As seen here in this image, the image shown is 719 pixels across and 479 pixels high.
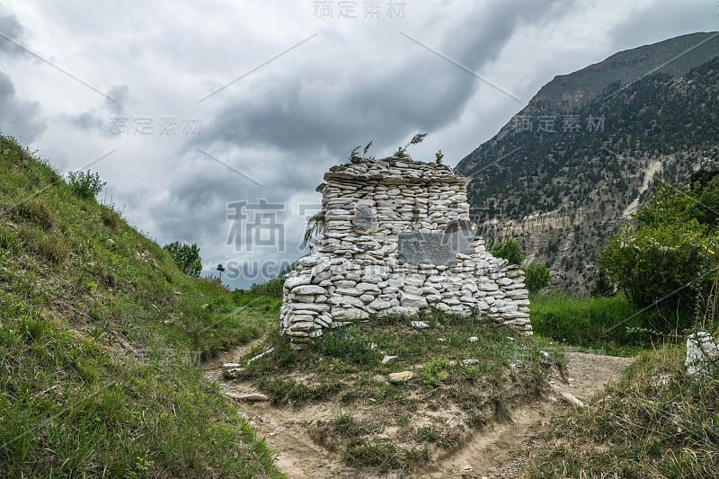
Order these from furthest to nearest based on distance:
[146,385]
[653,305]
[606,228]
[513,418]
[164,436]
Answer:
1. [606,228]
2. [653,305]
3. [513,418]
4. [146,385]
5. [164,436]

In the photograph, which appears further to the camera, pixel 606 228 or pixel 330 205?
pixel 606 228

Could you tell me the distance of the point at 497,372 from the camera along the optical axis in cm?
557

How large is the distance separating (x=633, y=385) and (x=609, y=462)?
1223 mm

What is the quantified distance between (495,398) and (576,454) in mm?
1525

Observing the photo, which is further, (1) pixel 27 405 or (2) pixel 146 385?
(2) pixel 146 385

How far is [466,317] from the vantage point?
25.5 ft

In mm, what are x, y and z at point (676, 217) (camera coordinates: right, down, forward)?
(15245, -1081, 20031)

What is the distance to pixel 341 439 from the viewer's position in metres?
4.37

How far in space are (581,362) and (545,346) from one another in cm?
95

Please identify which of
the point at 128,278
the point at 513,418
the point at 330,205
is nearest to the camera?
the point at 513,418

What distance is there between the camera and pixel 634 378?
455 cm

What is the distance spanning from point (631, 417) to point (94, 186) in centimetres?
1094

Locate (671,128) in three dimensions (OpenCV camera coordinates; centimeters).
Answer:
(3177, -1134, 4234)

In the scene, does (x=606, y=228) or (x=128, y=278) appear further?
(x=606, y=228)

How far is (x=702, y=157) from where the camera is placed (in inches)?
1419

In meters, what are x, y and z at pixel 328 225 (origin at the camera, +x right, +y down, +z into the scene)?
(-0.62, -0.29, 8.34)

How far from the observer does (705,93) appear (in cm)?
4394

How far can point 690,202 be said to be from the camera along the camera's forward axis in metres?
21.2

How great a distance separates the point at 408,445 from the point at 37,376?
3.22 metres

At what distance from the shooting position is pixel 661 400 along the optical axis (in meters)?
3.82

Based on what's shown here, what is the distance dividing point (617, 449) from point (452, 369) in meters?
2.21

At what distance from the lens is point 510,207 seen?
1713 inches
